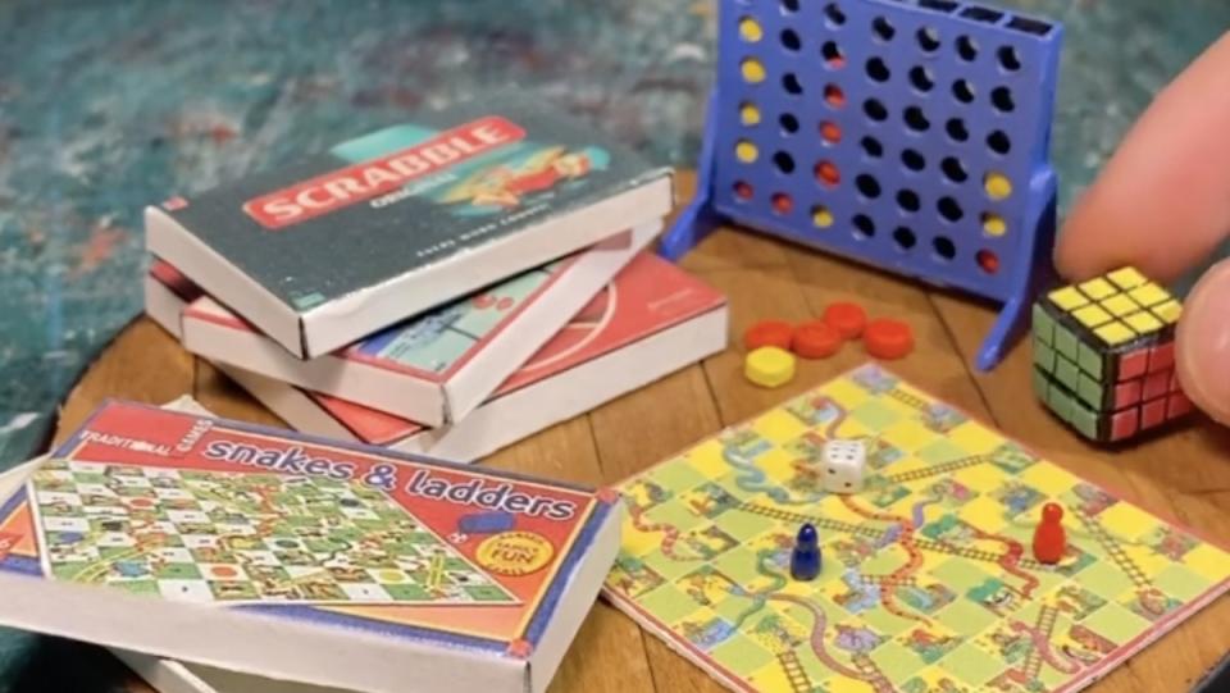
Estimate, in the real 3D scene, the distance from the rubik's cube seen at 1108,355 to the stack of miniature game boxes seen at 438,281. (Unit: centimeters) Format: JSON
=> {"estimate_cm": 4.8}
Teleop here, how wide is the rubik's cube so I can set the jaws (centimeters)? Format: JSON
=> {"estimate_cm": 1.0}
What is the distance between the camera and the miniature scrabble box seen at 408,218 (centimeters)? Format: JSON
=> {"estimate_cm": 19.5}
how long the stack of miniature game boxes seen at 438,281 in real life
(Unit: centimeters) Format: JSON
=> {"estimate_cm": 4.2}
Please, the length of the miniature scrabble box seen at 408,218 (centimeters)? Format: JSON
=> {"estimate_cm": 3.8}
Quick one: depth of the rubik's cube (centimeters)? Format: JSON
=> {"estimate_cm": 18.3}
